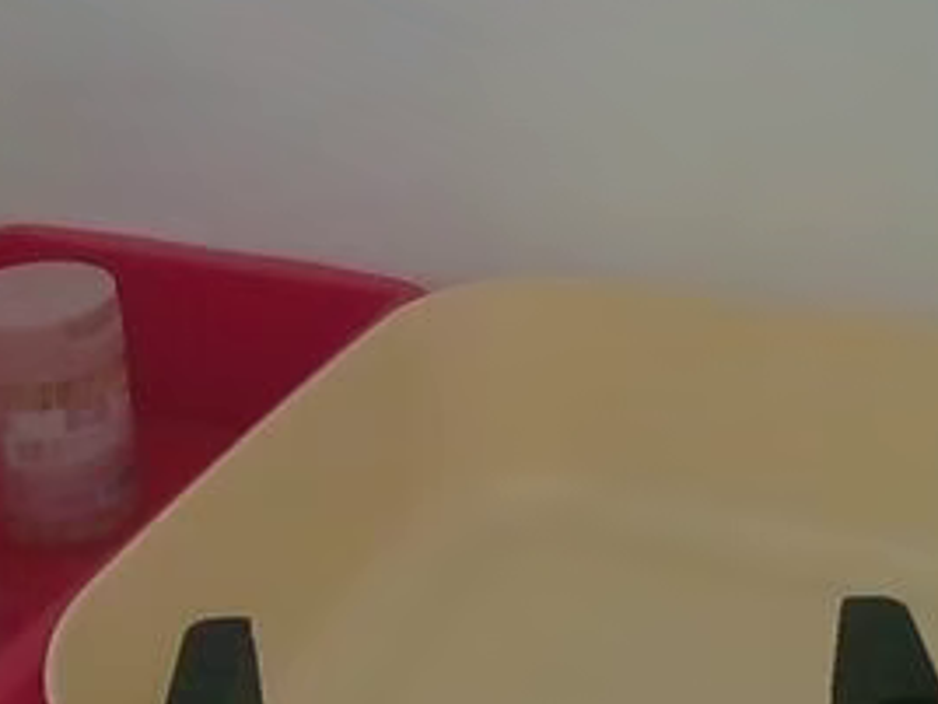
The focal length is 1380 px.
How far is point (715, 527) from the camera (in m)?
0.448
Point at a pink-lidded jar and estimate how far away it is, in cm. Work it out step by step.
Location: (40, 327)
Opposite edges: (28, 264), (71, 540)
Size in pixels = √((71 - 28)² + (540 - 264)²) = 279 px
Physical size ≈ 8.8 cm
Distance = focal length · physical size / size in pixels = 1380 · 8.8 / 279 = 43.5 cm
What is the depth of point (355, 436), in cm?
40.1
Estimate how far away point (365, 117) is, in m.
0.472
